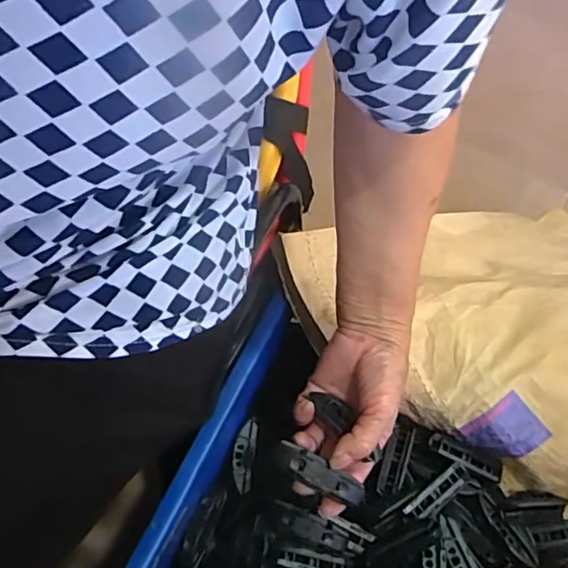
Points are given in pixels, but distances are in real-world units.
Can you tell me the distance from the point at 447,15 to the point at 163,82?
109 millimetres

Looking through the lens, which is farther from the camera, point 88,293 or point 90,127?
point 88,293

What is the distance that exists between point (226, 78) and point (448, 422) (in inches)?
15.54

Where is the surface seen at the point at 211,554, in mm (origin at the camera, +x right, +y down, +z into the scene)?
(-64, 242, 496)

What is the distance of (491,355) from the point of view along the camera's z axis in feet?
1.72

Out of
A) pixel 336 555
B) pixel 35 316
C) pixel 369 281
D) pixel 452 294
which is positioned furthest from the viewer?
pixel 452 294

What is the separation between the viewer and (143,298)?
12.67 inches

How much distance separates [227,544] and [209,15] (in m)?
0.45

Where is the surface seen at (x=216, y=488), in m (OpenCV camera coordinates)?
(-0.063, 0.191, 0.523)

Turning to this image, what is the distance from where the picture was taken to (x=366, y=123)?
14.61 inches

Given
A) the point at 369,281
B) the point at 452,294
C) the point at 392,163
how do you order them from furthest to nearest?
the point at 452,294
the point at 369,281
the point at 392,163

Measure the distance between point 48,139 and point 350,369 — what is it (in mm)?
288

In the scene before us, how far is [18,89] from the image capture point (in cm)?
20.3

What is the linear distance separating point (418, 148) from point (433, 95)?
10.0cm

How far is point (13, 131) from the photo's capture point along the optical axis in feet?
0.71

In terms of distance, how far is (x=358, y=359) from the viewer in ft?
1.44

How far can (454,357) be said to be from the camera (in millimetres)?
519

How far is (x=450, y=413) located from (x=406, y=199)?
0.22 metres

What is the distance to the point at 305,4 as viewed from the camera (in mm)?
227

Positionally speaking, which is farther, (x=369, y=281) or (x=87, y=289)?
(x=369, y=281)

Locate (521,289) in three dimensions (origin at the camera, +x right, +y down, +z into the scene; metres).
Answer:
(0.247, 0.006, 0.597)

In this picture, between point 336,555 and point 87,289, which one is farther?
point 336,555

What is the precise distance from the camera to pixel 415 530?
485 mm
